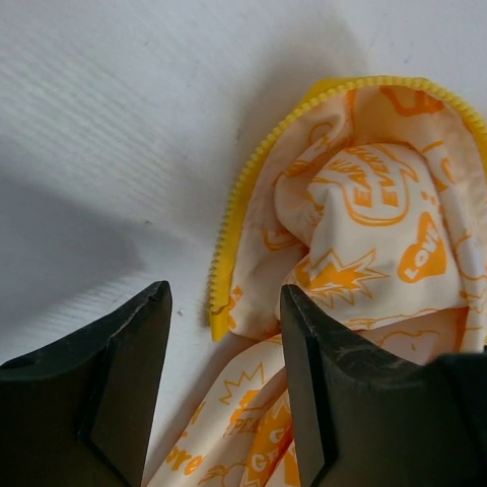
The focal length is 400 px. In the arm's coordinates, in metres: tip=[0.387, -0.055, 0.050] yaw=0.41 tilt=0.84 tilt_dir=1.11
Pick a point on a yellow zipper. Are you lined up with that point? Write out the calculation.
Yellow zipper: at (484, 136)
Spot straight below the gripper: (181, 266)
Gap right in the image ~ 0.107 m
Gap up in the image ~ 0.054 m
Image right, in the arm's axes = (cos(yaw), sin(yaw)) = (cos(0.41), sin(0.41)) = (0.917, 0.399)
Image up, in the arm's axes = (-sin(yaw), cos(yaw)) = (-0.399, 0.917)
Move = gap right * image right + gap up * image up = 0.107 * (0.917, 0.399) + 0.054 * (-0.399, 0.917) = (0.077, 0.092) m
Target = tip + move = (0.387, -0.055) + (0.077, 0.092) = (0.464, 0.037) m
Length of the move = sqrt(0.077**2 + 0.092**2) = 0.120 m
Lined up (within 0.02 m)? 0.120 >= 0.02, so no
